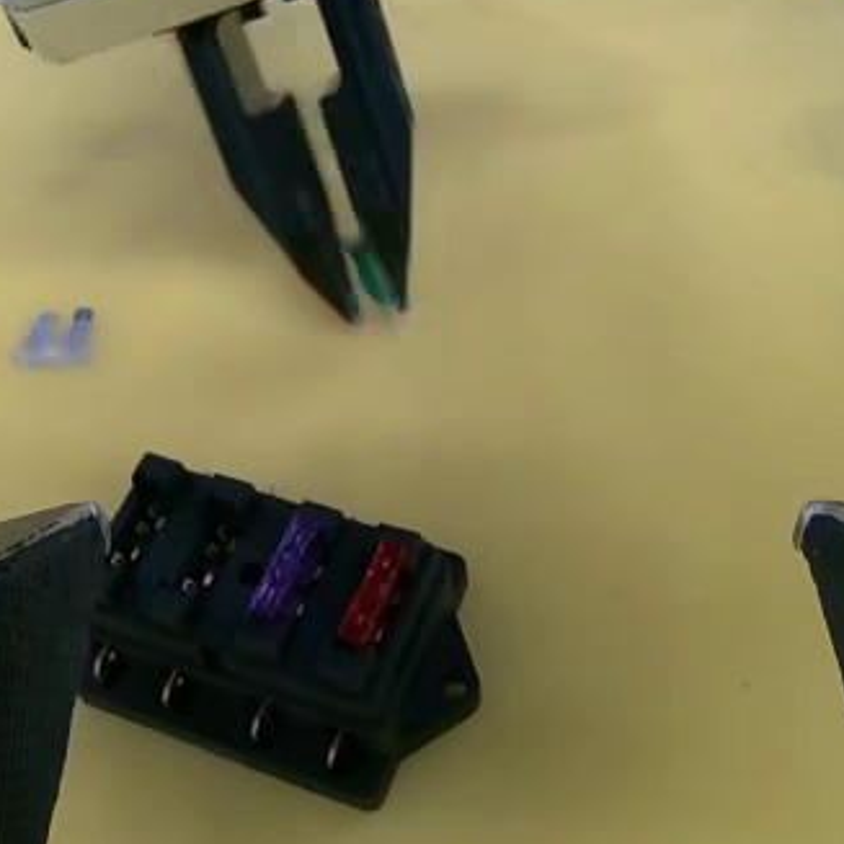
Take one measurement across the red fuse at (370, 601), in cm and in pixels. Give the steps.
Real span ≈ 2.0 cm
Edge pixels: (354, 646), (394, 540)
Apparent span = √((394 - 354)² + (646 - 540)²) = 113 px
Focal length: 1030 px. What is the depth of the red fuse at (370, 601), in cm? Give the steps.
Depth = focal length × real span / apparent span = 1030 × 2.0 / 113 = 18.2 cm
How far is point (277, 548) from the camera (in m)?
0.186
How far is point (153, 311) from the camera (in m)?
0.258
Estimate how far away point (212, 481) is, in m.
0.195
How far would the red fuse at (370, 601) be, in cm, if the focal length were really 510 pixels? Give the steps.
Depth = focal length × real span / apparent span = 510 × 2.0 / 113 = 9.0 cm
